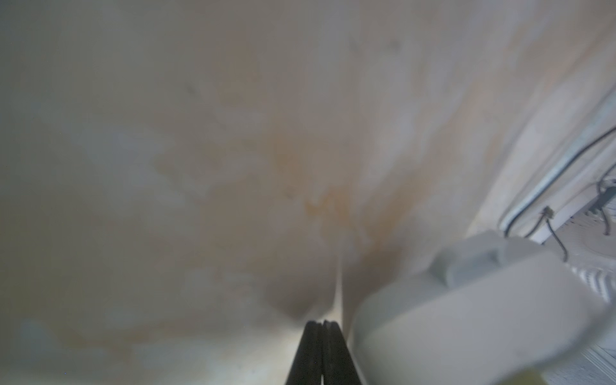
* **pixel x=275, y=326 or pixel x=451, y=20 in front:** pixel x=451, y=20
* **lens-to-pixel x=243, y=342 distance:** 7.8cm
* **pixel x=363, y=324 to pixel x=360, y=240 dist:** 3.2cm
* **line length pixel x=144, y=328 to pixel x=293, y=295:** 4.1cm
* **pixel x=144, y=328 depth (from camera):** 5.1cm
* **pixel x=293, y=295 depth (from camera):** 7.4cm
* **pixel x=360, y=240 z distance from camera:** 7.6cm
